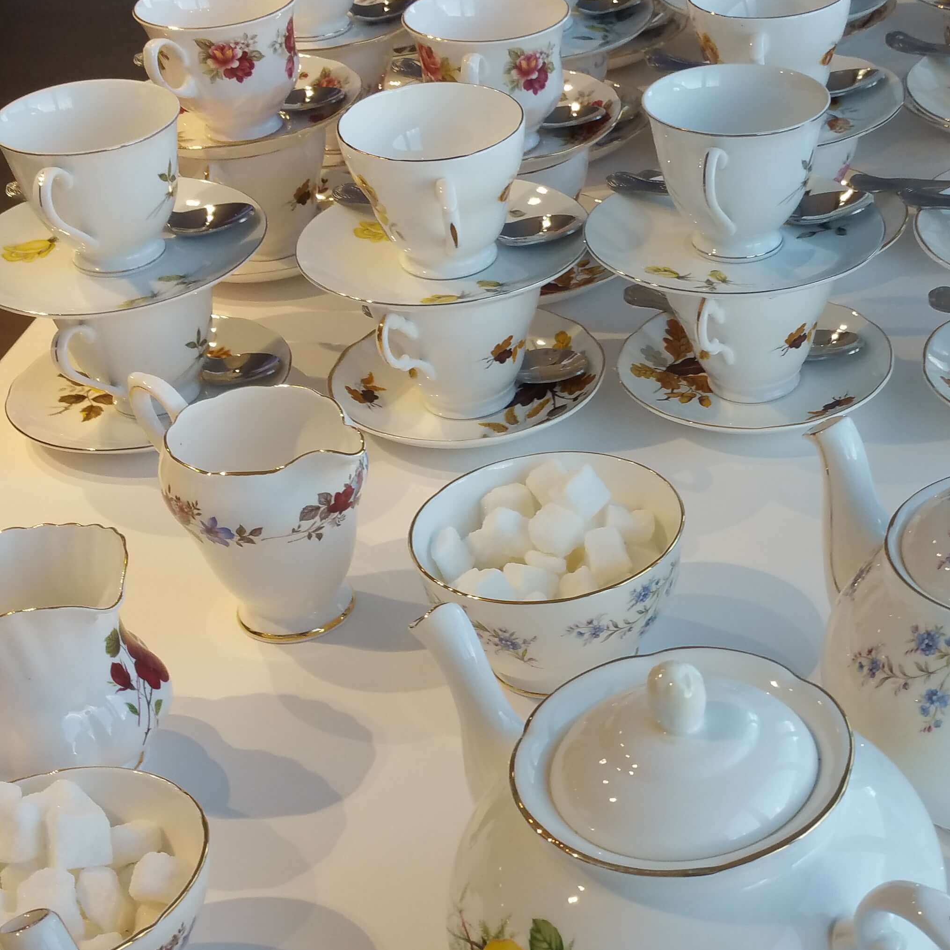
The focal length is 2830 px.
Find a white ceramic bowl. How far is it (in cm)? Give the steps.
Location: (568, 623)
Opposite edges: (424, 588), (677, 566)
Apparent span = √((677 - 424)² + (588 - 566)²) = 254 px
Real span ≈ 10.2 cm
Distance = focal length × real span / apparent span = 2830 × 10.2 / 254 = 113.6 cm
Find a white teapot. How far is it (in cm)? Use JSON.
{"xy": [695, 889], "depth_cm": 88.1}
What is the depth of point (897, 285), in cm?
144.0
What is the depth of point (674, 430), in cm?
133.3
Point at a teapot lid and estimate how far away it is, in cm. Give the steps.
Location: (680, 760)
Opposite edges: (511, 777), (849, 745)
Apparent span = √((849 - 511)² + (777 - 745)²) = 340 px
Real span ≈ 10.8 cm
Distance = focal length × real span / apparent span = 2830 × 10.8 / 340 = 89.9 cm
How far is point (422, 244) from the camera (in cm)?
127.3
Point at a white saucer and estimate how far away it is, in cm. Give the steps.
Location: (688, 267)
Opposite edges: (588, 237), (877, 255)
Apparent span = √((877 - 588)² + (255 - 237)²) = 290 px
Real span ≈ 13.4 cm
Distance = focal length × real span / apparent span = 2830 × 13.4 / 290 = 130.8 cm
